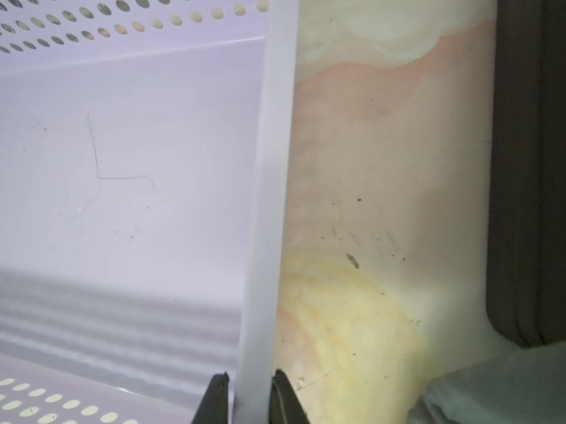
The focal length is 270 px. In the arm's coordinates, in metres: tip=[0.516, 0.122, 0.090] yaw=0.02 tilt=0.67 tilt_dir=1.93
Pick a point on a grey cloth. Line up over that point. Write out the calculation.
Grey cloth: pixel (532, 415)
Going straight down, the gripper lands at: (247, 388)
Offset right in the image: about 0.098 m
Offset up in the image: about -0.009 m
Image right, in the arm's axes = (cos(yaw), sin(yaw)) = (cos(0.02), sin(0.02)) = (1.000, 0.020)
Image up, in the arm's axes = (-sin(yaw), cos(yaw)) = (-0.020, 1.000)
Move = offset right * image right + offset up * image up = 0.098 * (1.000, 0.020) + (-0.009) * (-0.020, 1.000) = (0.098, -0.007) m
Target = tip + move = (0.516, 0.122) + (0.098, -0.007) = (0.614, 0.115) m
Length of the move = sqrt(0.098^2 + (-0.007)^2) = 0.098 m
Already lined up (within 0.02 m)? 0.098 >= 0.02, so no
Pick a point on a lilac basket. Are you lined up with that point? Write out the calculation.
Lilac basket: pixel (76, 135)
Going straight down, the gripper lands at: (247, 388)
Offset right in the image: about -0.150 m
Offset up in the image: about 0.138 m
Image right, in the arm's axes = (cos(yaw), sin(yaw)) = (cos(0.02), sin(0.02)) = (1.000, 0.020)
Image up, in the arm's axes = (-sin(yaw), cos(yaw)) = (-0.020, 1.000)
Move = offset right * image right + offset up * image up = -0.150 * (1.000, 0.020) + 0.138 * (-0.020, 1.000) = (-0.153, 0.135) m
Target = tip + move = (0.516, 0.122) + (-0.153, 0.135) = (0.363, 0.257) m
Length of the move = sqrt((-0.153)^2 + 0.135^2) = 0.204 m
Lined up (within 0.02 m)? 0.204 >= 0.02, so no
